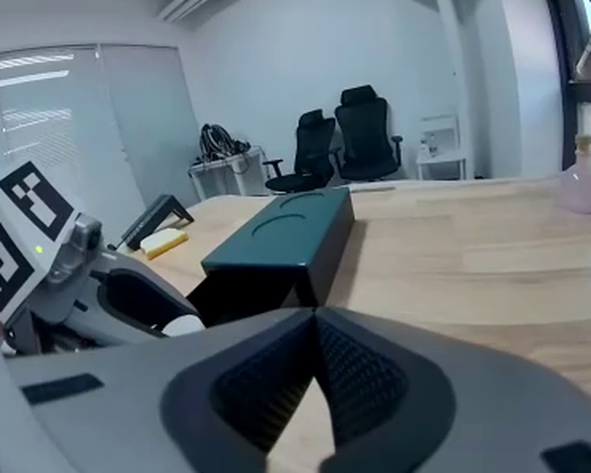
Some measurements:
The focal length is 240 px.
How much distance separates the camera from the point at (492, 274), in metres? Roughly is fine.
Close to 0.23 metres.
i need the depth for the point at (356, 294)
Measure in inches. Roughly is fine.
11 inches.
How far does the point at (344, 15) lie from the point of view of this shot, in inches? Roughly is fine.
Estimated at 68 inches.
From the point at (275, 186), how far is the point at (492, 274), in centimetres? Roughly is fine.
Approximately 212 centimetres.
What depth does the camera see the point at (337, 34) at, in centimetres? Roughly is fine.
The camera is 185 centimetres from the point at (337, 34).
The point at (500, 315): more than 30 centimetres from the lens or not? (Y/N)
N
